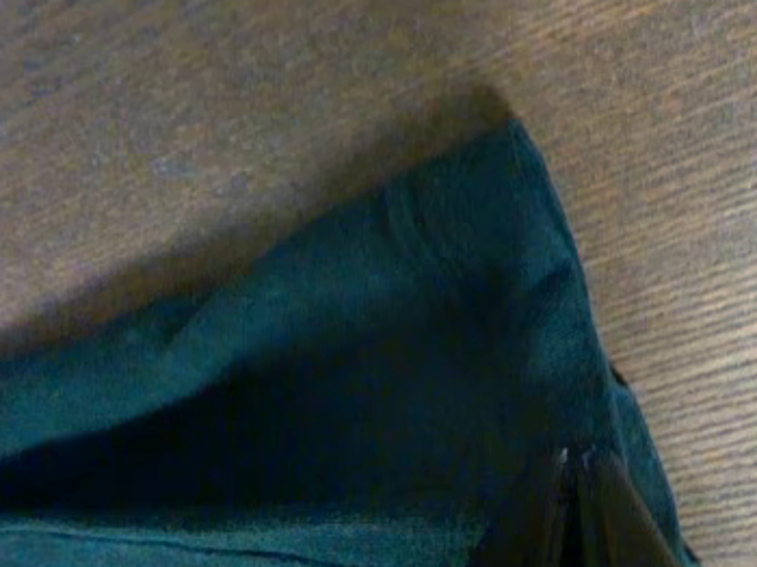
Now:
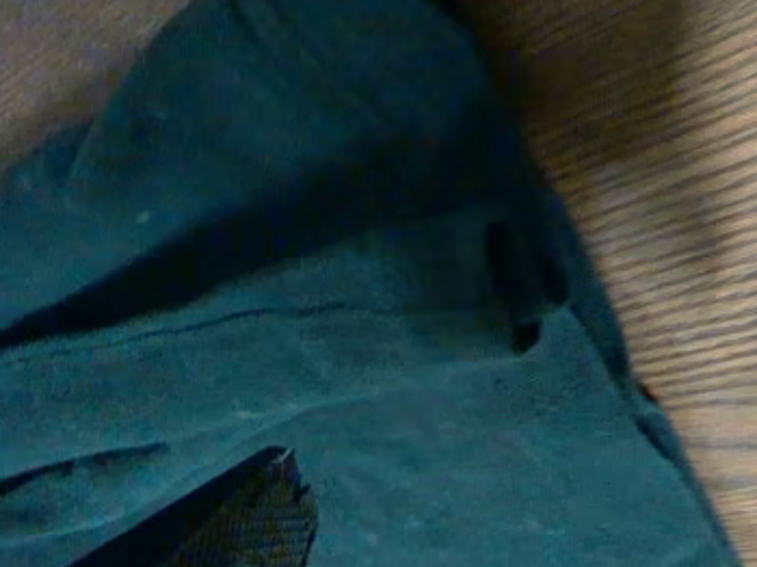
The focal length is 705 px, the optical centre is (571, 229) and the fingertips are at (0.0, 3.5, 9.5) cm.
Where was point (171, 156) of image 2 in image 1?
[276, 328]
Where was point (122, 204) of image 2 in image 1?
[219, 364]
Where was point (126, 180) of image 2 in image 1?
[230, 345]
